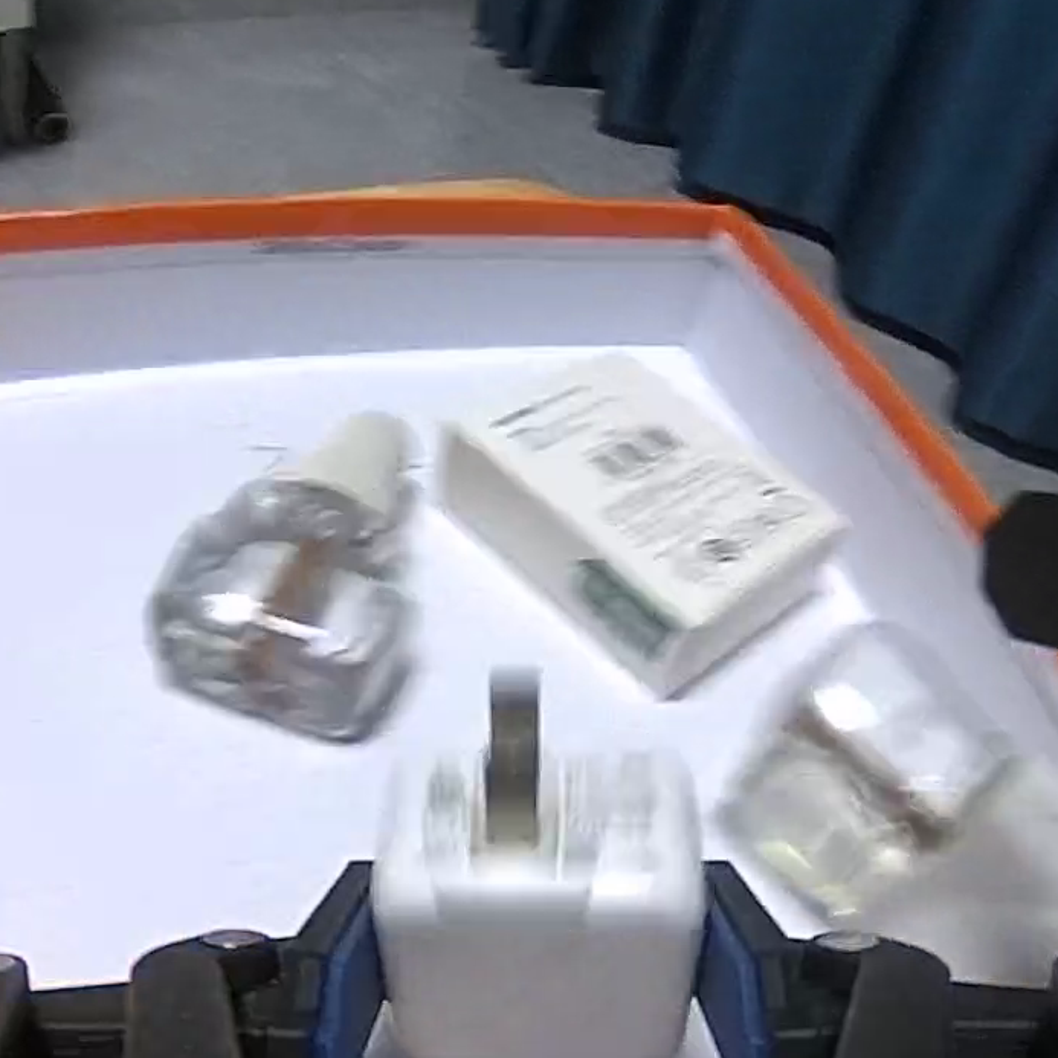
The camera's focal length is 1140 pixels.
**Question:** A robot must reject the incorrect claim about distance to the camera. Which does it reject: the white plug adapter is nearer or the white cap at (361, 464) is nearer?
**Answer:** The white cap is nearer.

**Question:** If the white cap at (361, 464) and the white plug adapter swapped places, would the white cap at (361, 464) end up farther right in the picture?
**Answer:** Yes.

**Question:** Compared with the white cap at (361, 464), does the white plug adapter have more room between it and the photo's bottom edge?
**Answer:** No.

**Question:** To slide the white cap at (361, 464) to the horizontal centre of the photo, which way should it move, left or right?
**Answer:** Right.

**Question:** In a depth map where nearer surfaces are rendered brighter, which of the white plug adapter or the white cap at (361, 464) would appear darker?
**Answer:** The white cap.

